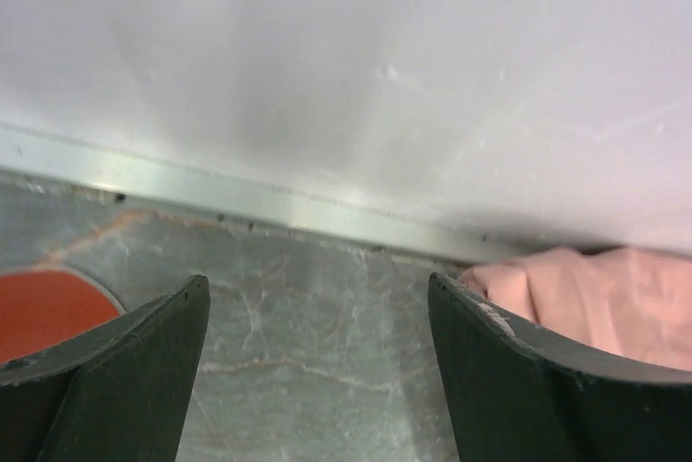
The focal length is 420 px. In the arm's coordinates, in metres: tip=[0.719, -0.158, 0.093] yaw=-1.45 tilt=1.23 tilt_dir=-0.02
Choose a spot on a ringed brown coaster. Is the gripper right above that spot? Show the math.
Ringed brown coaster: at (34, 307)
Where the gripper would land: (267, 310)
Error right in the picture ≈ -0.101 m
Error up in the picture ≈ -0.004 m
Picture right, in the arm's axes = (cos(yaw), sin(yaw)) = (cos(-1.45), sin(-1.45)) = (0.121, -0.993)
Picture up, in the arm's axes = (-sin(yaw), cos(yaw)) = (0.993, 0.121)
Move = error right × picture right + error up × picture up = -0.101 × (0.121, -0.993) + (-0.004) × (0.993, 0.121) = (-0.016, 0.100) m
New position = tip + move = (0.719, -0.158) + (-0.016, 0.100) = (0.703, -0.058) m
Length of the move = √((-0.016)² + 0.100²) = 0.101 m
Lined up (within 0.02 m)? 0.101 ≥ 0.02, so no
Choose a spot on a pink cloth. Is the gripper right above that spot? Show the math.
Pink cloth: at (630, 300)
Where the gripper would land: (267, 310)
Error right in the picture ≈ 0.202 m
Error up in the picture ≈ 0.008 m
Picture right, in the arm's axes = (cos(yaw), sin(yaw)) = (cos(-1.45), sin(-1.45)) = (0.121, -0.993)
Picture up, in the arm's axes = (-sin(yaw), cos(yaw)) = (0.993, 0.121)
Move = error right × picture right + error up × picture up = 0.202 × (0.121, -0.993) + 0.008 × (0.993, 0.121) = (0.032, -0.200) m
New position = tip + move = (0.719, -0.158) + (0.032, -0.200) = (0.751, -0.358) m
Length of the move = √(0.032² + (-0.200)²) = 0.203 m
Lined up (within 0.02 m)? 0.203 ≥ 0.02, so no
